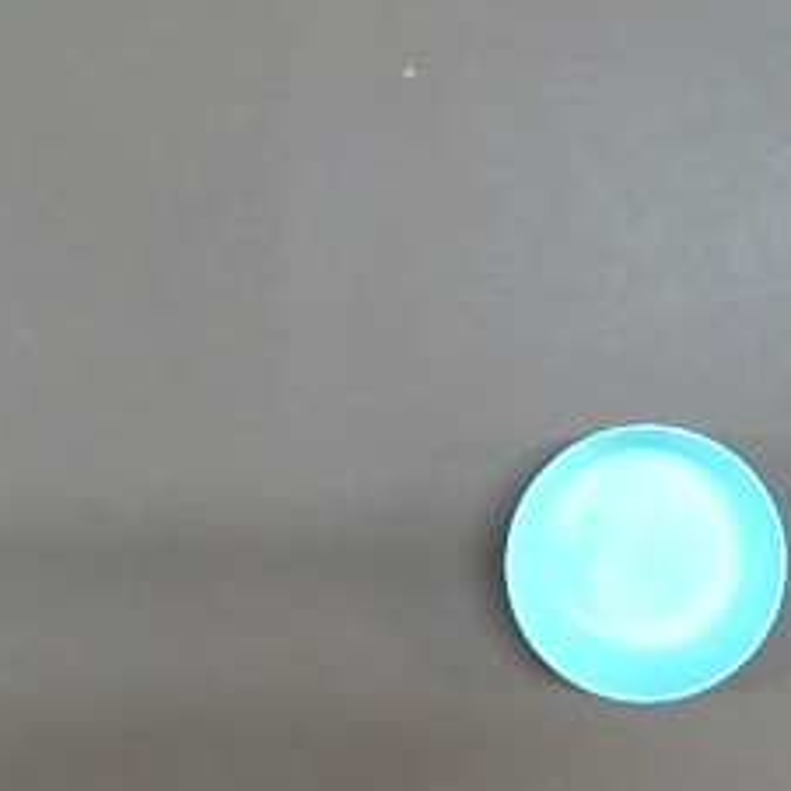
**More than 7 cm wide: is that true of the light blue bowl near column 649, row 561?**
Yes.

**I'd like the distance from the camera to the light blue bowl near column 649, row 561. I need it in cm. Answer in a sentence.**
The camera sees the light blue bowl near column 649, row 561 at a depth of 62.0 cm.

